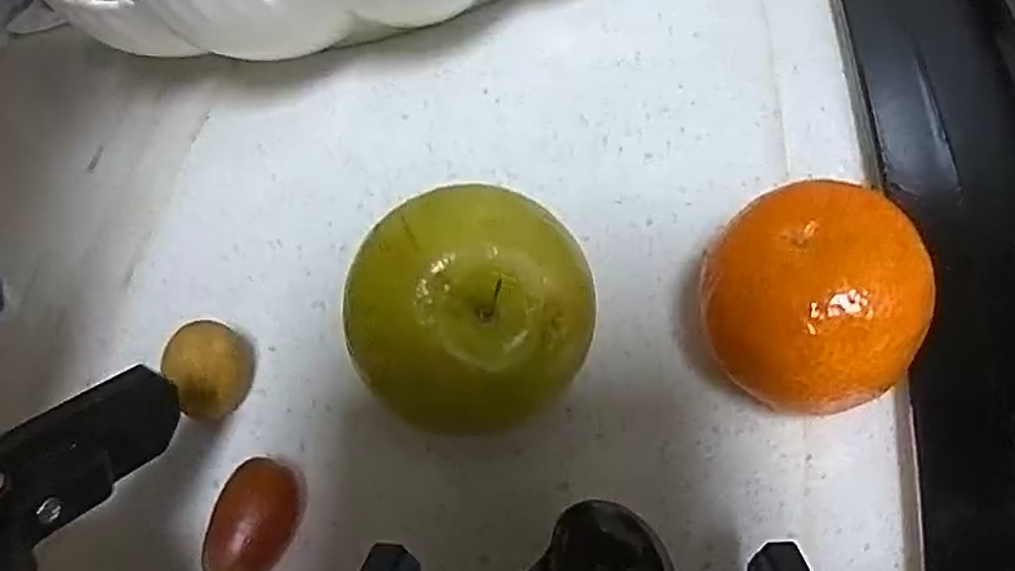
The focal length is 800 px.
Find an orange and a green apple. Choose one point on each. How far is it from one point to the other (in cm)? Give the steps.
Orange: pixel (819, 295), depth ≈ 13.2 cm
Green apple: pixel (470, 306), depth ≈ 13.5 cm
Offset across the image ≈ 6.0 cm
Depth offset = 13.5 - 13.2 = 0.3 cm
Total distance = √(offset across the image² + depth offset²) = √(6.0² + 0.3²) = 6.0 cm
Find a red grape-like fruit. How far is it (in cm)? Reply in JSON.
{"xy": [253, 522], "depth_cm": 15.1}
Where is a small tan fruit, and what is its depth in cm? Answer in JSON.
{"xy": [208, 369], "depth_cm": 16.8}
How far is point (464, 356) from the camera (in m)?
0.135
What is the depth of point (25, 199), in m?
0.246
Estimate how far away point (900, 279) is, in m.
0.131
